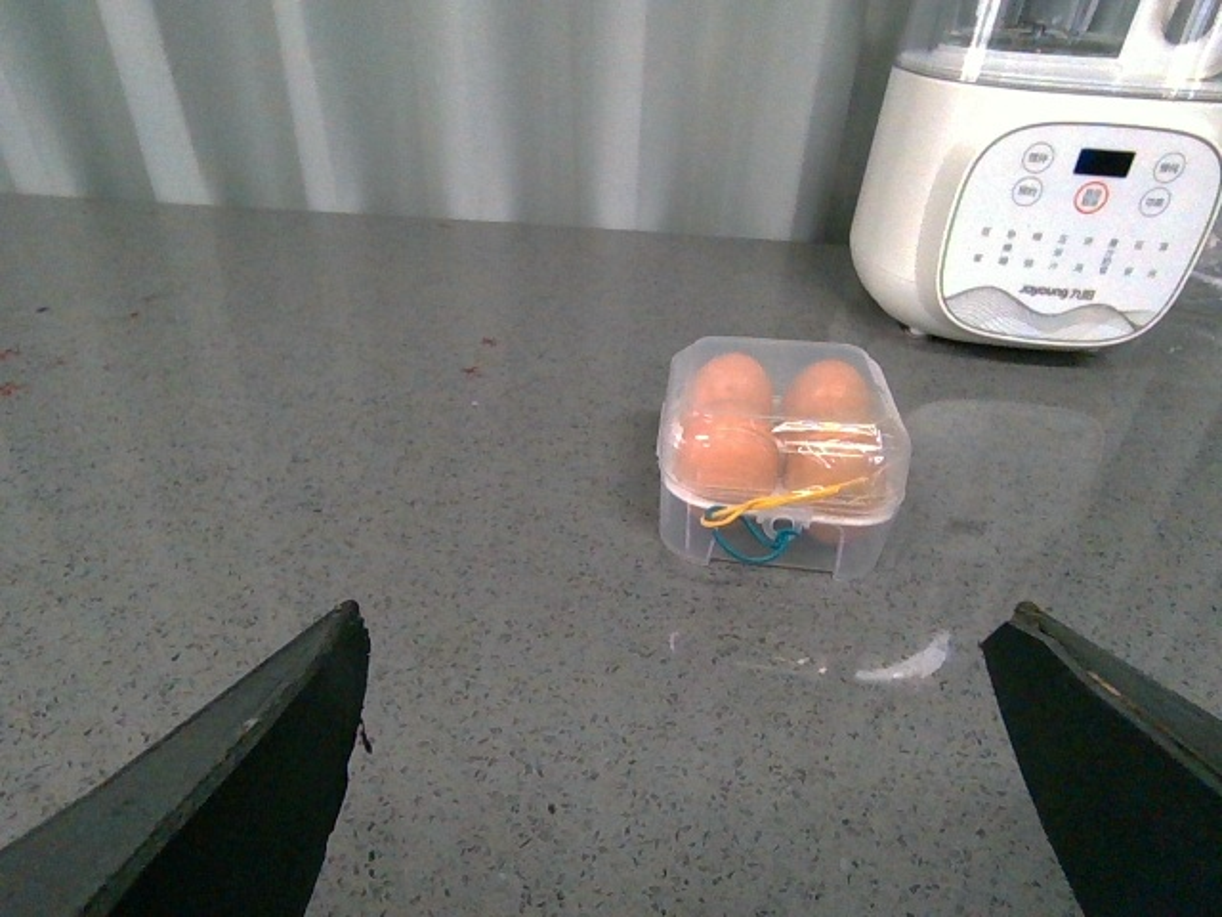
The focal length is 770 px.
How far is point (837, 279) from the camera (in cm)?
66.6
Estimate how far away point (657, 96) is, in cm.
70.0
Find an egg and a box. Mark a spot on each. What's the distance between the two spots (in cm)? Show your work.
Egg: at (736, 381), depth: about 34.6 cm
Box: at (783, 438), depth: about 30.2 cm
Offset across the image: about 3.0 cm
Depth offset = 34.6 - 30.2 = 4.4 cm
Total distance = sqrt(offset across the image^2 + depth offset^2) = sqrt(3.0^2 + 4.4^2) = 5.3 cm
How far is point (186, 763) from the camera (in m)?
0.069
